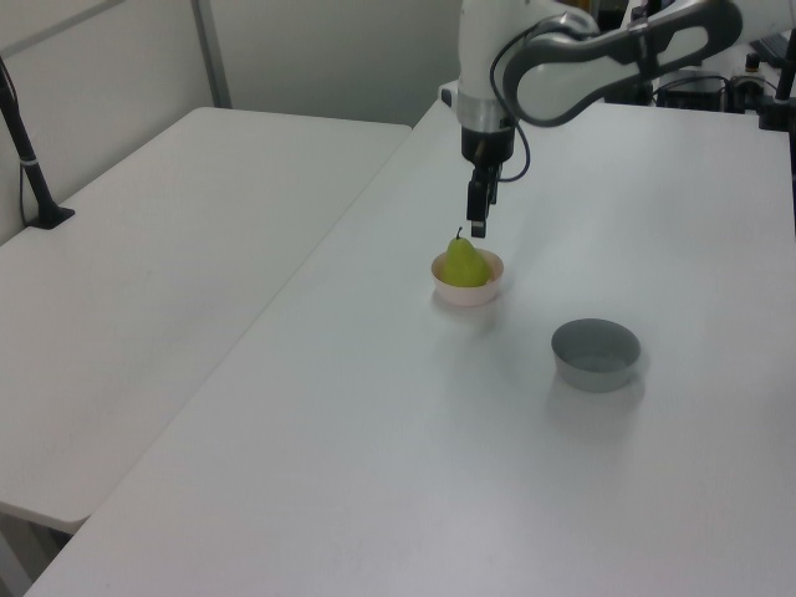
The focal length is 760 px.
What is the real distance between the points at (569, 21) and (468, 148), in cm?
21.8
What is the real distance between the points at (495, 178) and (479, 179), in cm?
3.9
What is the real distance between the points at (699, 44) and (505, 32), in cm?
23.0
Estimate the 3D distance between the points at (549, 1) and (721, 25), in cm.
21.7
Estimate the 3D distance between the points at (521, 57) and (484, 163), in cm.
20.4
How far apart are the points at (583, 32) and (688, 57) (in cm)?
13.5
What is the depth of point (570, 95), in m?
0.861
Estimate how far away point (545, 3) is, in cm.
92.3
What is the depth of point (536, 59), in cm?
85.3
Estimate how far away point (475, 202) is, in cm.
105.6
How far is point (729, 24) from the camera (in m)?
0.798
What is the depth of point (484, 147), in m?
1.036
